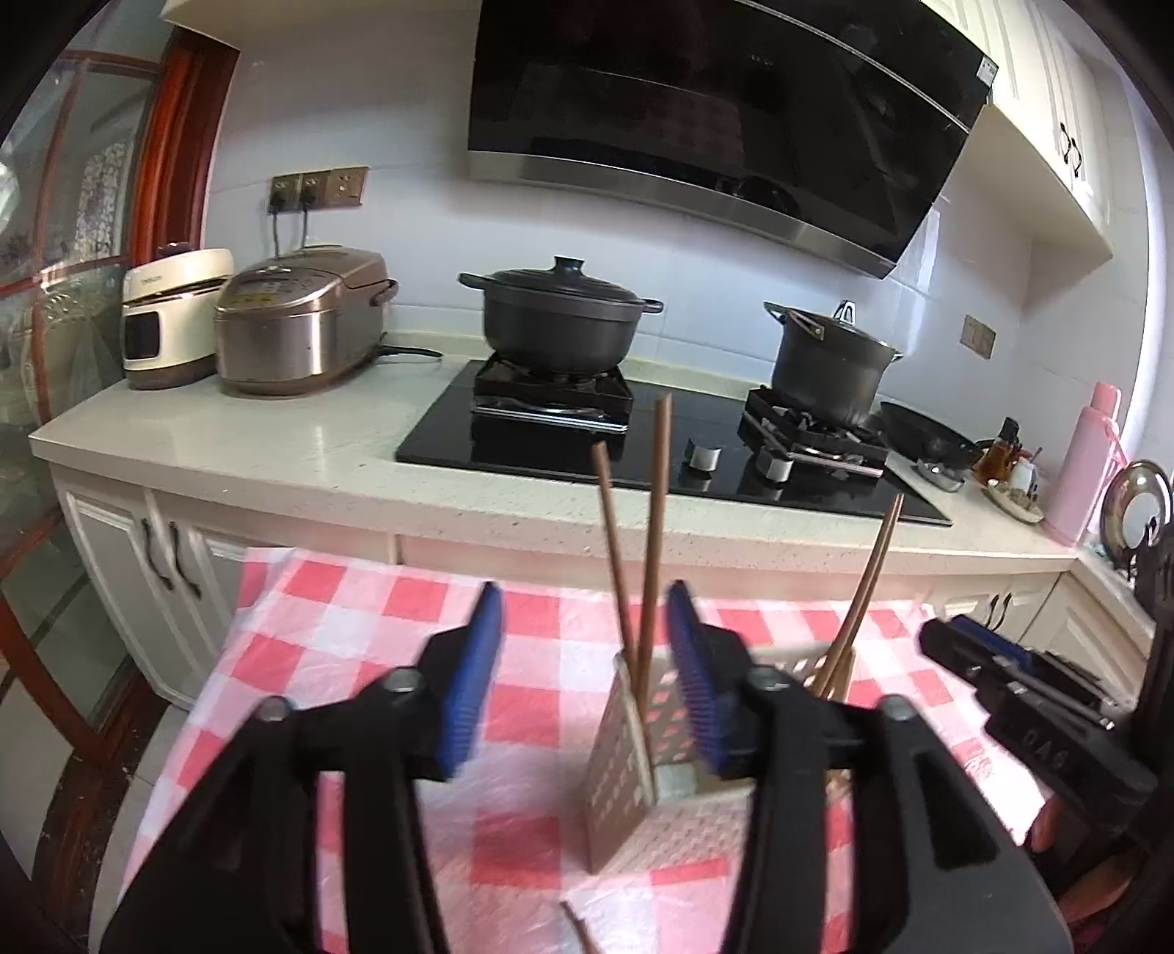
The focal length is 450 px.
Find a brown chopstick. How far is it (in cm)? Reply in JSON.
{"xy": [605, 485], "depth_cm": 19.9}
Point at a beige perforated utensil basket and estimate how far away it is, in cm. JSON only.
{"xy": [662, 813], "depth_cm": 14.1}
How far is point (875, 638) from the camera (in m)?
0.443
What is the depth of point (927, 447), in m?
0.797
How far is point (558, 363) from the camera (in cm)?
58.5
